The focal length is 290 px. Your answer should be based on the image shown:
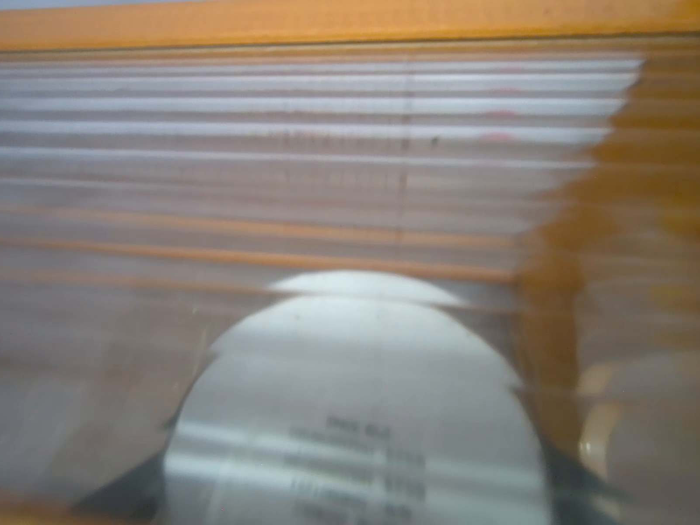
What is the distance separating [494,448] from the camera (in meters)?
0.13

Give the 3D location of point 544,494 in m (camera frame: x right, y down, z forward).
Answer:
(0.080, 0.089, 0.123)

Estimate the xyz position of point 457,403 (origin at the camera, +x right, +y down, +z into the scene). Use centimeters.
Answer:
(5.2, 6.3, 14.4)

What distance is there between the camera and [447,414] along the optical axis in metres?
0.14

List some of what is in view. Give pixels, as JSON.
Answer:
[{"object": "white-label tin", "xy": [357, 409]}]

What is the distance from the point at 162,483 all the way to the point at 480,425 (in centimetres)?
15.7

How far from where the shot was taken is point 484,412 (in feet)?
0.46

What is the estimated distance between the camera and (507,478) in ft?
0.22

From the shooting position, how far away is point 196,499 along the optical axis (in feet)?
0.21

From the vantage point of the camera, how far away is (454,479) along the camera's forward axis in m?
0.12

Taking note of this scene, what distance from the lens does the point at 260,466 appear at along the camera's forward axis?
0.423 feet

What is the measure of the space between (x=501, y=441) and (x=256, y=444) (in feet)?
0.36

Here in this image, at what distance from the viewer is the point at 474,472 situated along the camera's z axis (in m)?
0.08
